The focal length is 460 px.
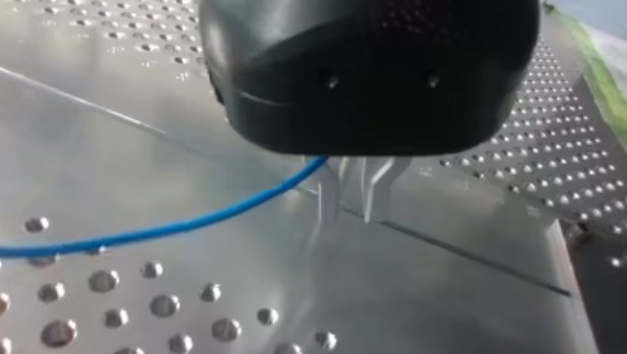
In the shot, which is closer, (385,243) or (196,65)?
(385,243)

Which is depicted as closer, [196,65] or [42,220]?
[42,220]

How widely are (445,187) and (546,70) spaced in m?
0.299

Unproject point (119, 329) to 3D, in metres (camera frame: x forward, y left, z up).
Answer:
(0.129, 0.055, -0.043)

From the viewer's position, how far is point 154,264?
0.492 ft

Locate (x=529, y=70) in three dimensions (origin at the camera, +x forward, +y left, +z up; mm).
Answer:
(444, -208, 103)

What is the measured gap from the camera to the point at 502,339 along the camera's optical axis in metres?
0.166

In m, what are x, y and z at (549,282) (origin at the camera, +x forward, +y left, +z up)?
(0.200, -0.104, -0.046)

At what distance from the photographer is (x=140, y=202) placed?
0.169 meters

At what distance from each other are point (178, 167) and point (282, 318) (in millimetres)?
80

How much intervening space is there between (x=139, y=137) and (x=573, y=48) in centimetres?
55.9

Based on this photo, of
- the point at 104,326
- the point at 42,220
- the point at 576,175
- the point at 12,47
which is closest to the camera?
the point at 104,326

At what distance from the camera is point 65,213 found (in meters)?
0.156

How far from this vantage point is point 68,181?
0.168 meters

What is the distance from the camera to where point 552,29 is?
62.3 centimetres

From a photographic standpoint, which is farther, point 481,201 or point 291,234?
point 481,201

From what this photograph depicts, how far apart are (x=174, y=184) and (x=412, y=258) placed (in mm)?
101

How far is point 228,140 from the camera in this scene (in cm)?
21.6

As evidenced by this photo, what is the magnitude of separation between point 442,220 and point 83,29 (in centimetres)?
21.9

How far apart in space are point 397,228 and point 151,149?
11.1 centimetres

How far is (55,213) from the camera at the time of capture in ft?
0.508

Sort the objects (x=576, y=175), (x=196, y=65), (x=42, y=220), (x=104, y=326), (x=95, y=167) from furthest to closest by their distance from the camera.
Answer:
(x=576, y=175) > (x=196, y=65) > (x=95, y=167) > (x=42, y=220) > (x=104, y=326)

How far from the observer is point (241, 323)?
14.1 cm
